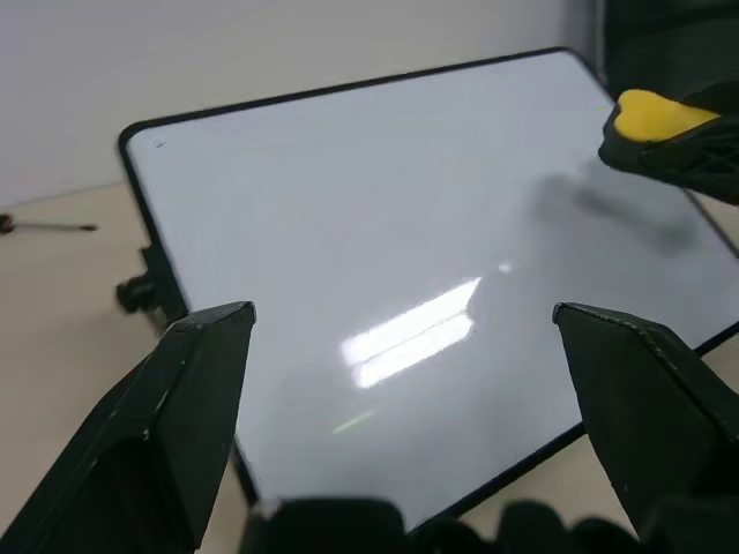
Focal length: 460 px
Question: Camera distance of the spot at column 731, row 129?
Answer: 17.4 centimeters from the camera.

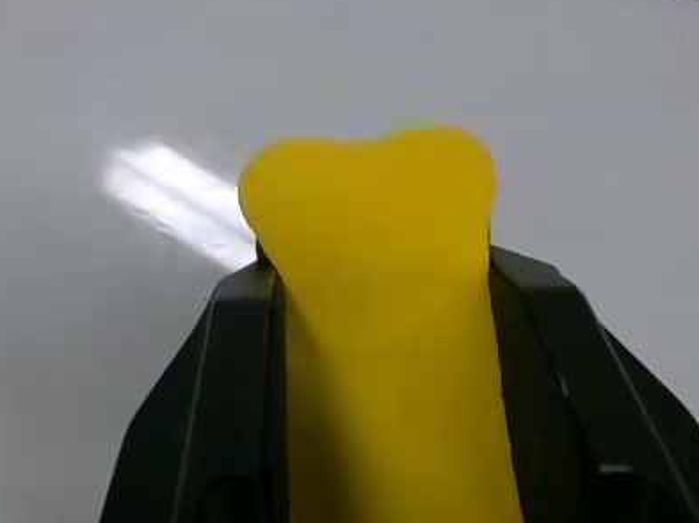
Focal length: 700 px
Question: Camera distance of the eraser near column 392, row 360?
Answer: 8.9 centimeters from the camera.

